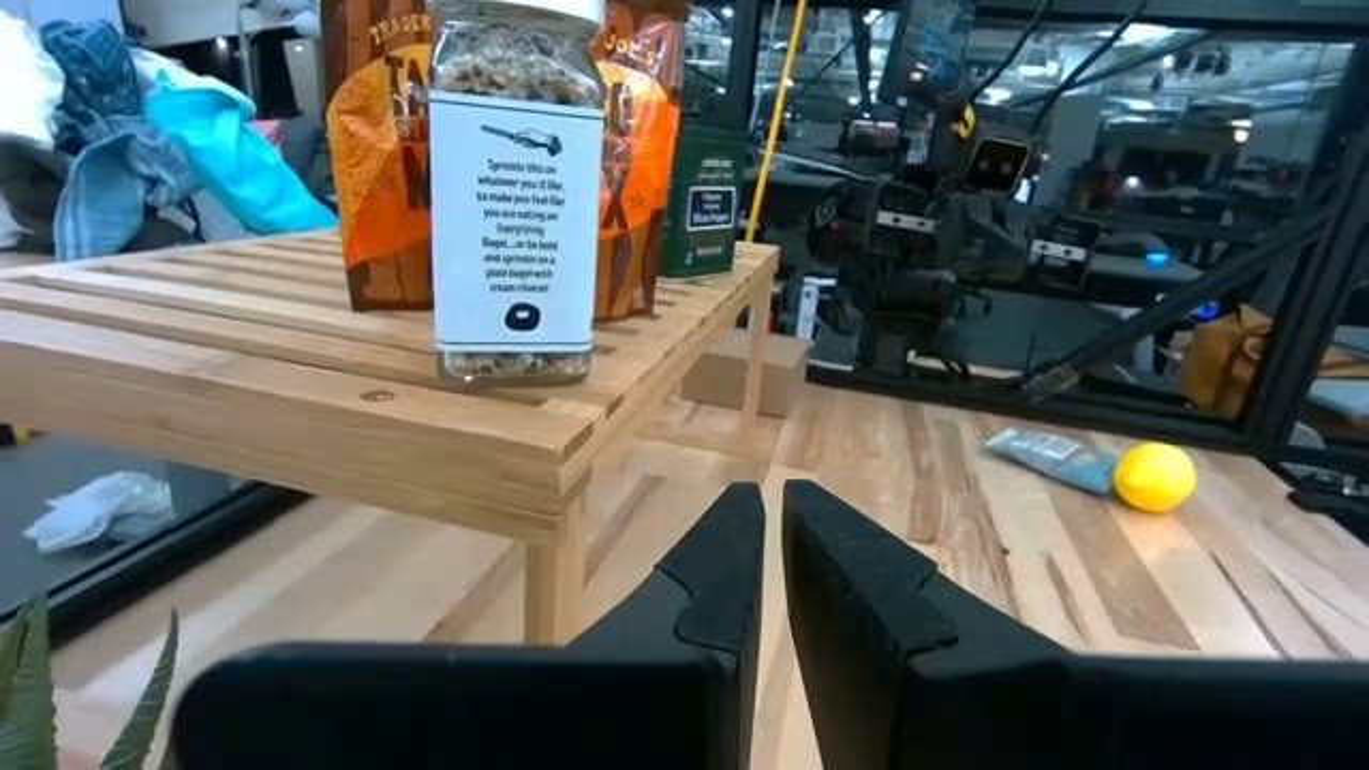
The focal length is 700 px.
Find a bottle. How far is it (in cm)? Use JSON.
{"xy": [516, 95], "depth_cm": 17.0}
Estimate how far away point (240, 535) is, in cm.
42.3
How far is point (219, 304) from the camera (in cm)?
24.9
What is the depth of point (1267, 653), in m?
0.396
